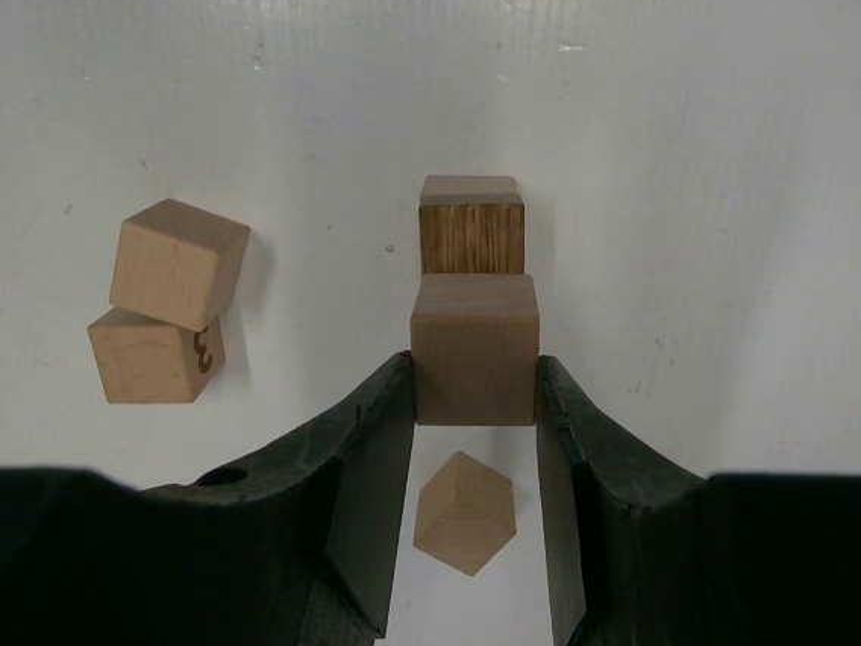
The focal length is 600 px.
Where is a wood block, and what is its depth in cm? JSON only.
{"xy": [466, 507], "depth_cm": 22.8}
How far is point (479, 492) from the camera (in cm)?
23.9
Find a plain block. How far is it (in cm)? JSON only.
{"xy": [153, 363], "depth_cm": 19.7}
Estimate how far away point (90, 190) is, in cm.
20.3
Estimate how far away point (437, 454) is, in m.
0.252
